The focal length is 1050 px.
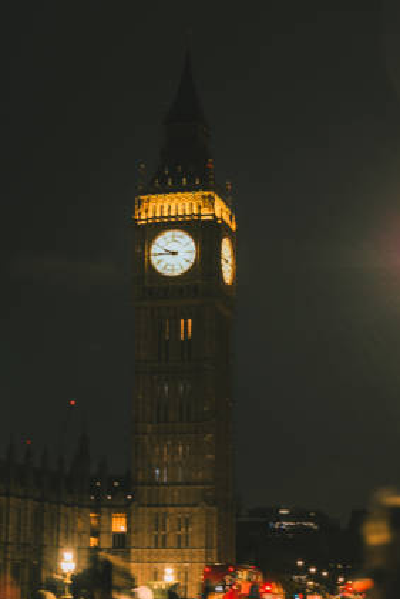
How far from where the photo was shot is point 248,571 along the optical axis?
4270 cm

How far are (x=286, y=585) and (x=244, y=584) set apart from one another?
5265 centimetres

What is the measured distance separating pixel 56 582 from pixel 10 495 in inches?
1899

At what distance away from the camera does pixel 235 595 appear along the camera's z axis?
1008 inches

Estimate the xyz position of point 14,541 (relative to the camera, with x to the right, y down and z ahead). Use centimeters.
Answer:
(-1307, 1709, 7372)

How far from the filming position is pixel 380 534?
109 inches

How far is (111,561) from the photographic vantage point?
25.7ft

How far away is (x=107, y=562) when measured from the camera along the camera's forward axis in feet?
25.6

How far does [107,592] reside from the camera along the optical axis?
7.73 metres

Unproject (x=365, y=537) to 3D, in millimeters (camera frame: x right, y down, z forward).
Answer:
(472, 680, 2987)

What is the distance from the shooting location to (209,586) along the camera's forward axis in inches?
466

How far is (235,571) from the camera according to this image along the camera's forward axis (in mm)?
42794

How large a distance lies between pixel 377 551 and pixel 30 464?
7755 centimetres

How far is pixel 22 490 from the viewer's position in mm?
76628

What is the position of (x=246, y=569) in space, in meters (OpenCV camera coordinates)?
(1.93, 11.12, 42.89)
